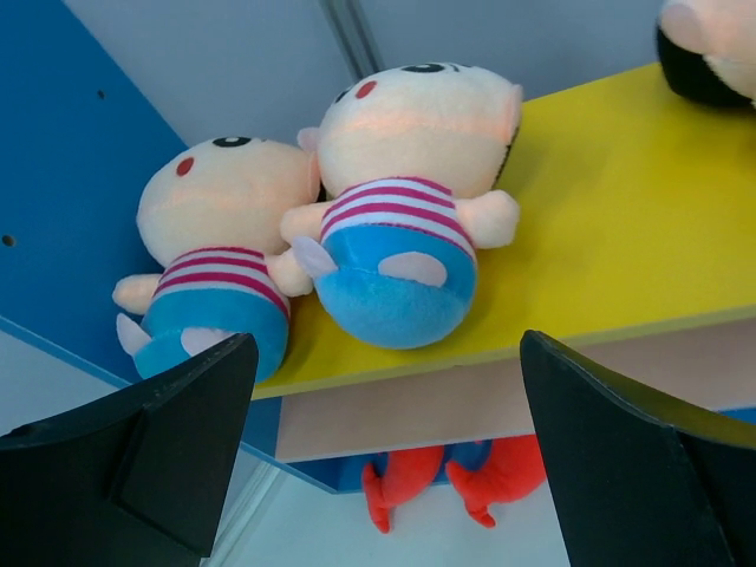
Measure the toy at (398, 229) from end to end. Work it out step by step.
Actual span ≈ 15.3 cm
Endpoints: (374, 344), (433, 63)
Span in pixels = √((433 − 374)² + (344 − 63)²) = 287 px
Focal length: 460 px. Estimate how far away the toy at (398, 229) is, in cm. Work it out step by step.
Distance = focal length × actual span ÷ span in pixels = 460 × 15.3 ÷ 287 = 24.5 cm
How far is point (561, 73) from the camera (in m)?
0.455
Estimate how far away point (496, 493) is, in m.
0.408
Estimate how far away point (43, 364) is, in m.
0.372
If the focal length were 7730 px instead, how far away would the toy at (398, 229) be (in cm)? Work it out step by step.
Distance = focal length × actual span ÷ span in pixels = 7730 × 15.3 ÷ 287 = 412.1 cm
